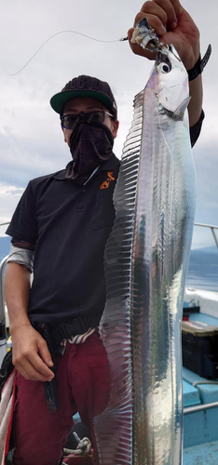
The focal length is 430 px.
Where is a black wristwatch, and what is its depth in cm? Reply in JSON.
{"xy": [199, 65], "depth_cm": 99.6}
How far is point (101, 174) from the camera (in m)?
1.200
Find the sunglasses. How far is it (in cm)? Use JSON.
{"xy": [84, 116], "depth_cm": 119.0}
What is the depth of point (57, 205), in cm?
123.0
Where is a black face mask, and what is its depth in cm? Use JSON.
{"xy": [88, 150], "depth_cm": 119.2}
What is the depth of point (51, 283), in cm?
113.6
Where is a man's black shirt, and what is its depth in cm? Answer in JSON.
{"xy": [66, 242], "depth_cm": 114.3}
